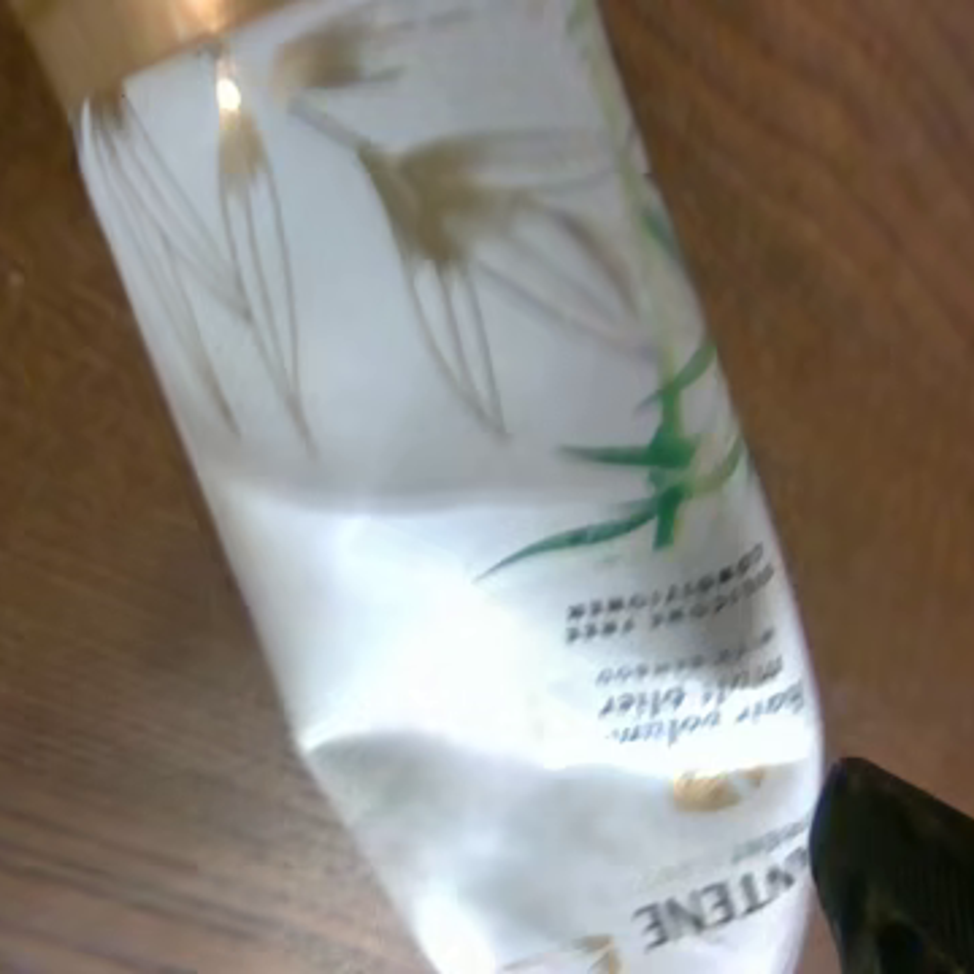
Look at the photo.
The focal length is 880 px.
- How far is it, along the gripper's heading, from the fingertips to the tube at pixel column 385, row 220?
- 3.9 cm
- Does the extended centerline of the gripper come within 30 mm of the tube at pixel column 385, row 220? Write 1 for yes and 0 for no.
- 0
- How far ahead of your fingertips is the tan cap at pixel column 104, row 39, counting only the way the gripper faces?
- 4.4 cm
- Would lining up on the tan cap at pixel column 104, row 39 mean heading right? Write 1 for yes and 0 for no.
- 0
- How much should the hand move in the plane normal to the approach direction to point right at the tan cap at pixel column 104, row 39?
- left by 3.1 cm, then up by 7.6 cm
